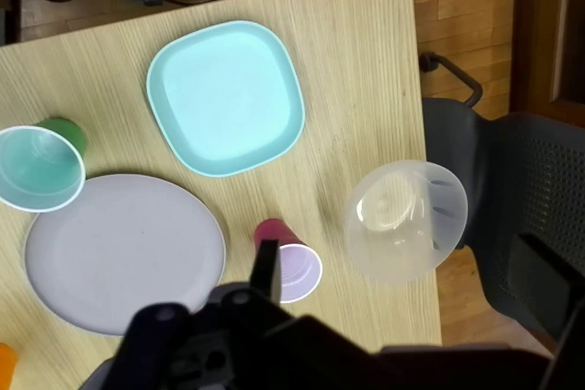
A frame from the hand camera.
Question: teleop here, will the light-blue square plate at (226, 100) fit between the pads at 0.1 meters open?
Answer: nope

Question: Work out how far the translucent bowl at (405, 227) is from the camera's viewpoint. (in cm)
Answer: 74.5 centimeters

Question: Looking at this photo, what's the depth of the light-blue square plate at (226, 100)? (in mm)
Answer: 578 millimeters

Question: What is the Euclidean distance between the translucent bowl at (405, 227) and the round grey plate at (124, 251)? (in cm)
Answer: 45.1 centimeters

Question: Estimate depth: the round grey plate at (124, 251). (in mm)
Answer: 621 millimeters

